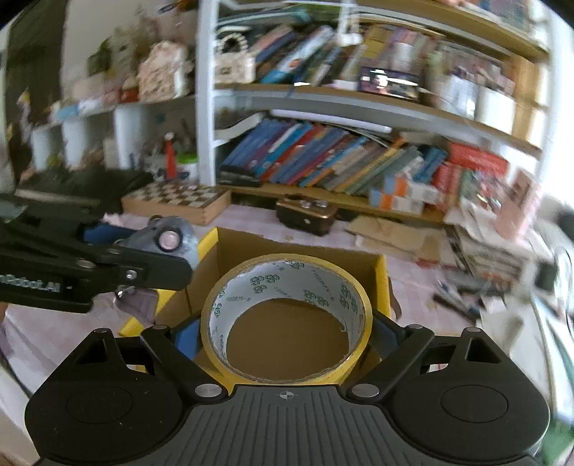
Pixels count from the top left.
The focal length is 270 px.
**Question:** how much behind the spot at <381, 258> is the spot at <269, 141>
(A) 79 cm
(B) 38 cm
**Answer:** B

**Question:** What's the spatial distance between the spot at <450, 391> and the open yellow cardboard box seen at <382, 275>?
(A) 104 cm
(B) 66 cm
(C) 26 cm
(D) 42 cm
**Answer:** C

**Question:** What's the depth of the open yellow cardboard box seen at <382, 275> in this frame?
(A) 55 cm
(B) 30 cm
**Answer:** B

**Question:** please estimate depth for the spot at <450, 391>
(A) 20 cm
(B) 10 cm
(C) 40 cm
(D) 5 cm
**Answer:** D

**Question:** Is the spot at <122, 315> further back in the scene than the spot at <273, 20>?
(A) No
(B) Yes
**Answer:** A

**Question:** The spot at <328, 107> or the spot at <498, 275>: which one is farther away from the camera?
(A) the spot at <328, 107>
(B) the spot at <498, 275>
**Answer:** A

